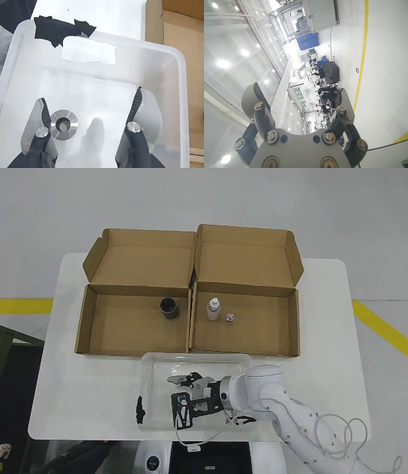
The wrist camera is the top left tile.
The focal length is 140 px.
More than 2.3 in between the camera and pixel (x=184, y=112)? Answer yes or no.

Yes.

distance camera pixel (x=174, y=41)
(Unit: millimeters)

~308 mm.

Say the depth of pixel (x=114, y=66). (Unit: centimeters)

~21.1 cm.

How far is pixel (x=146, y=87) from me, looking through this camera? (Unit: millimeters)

~234 mm.

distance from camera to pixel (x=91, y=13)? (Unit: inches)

~11.7 in.

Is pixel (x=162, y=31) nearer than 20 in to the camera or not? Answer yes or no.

Yes.

